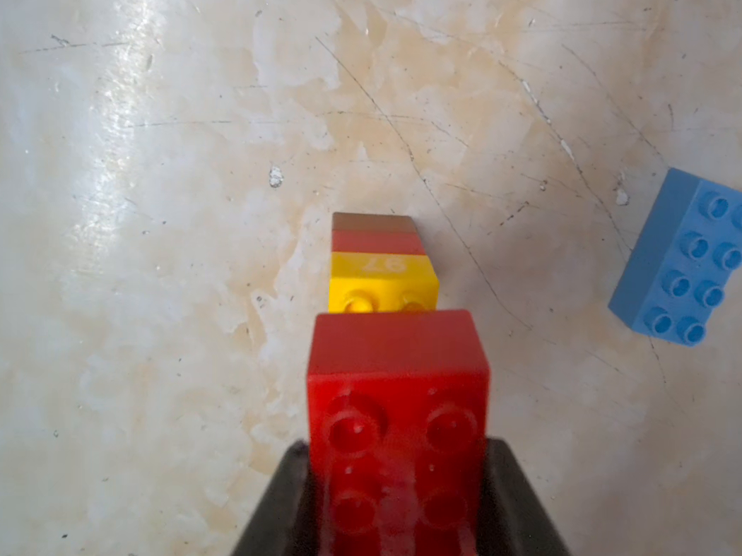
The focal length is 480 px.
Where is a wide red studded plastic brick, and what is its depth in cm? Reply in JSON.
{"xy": [398, 373], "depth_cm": 7.6}
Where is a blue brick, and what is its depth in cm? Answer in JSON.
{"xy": [705, 220], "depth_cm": 19.0}
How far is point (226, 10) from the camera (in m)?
0.17
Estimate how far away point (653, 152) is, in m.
0.20
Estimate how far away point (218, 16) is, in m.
0.17
